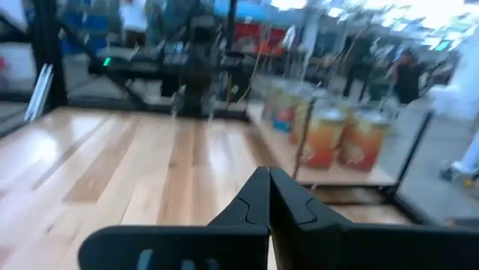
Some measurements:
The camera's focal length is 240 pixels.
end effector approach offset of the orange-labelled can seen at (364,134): 30.1cm
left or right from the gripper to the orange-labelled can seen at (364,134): right
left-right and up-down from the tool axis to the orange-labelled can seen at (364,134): right 20.2cm and down 8.8cm
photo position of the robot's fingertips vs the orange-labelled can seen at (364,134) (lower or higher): lower
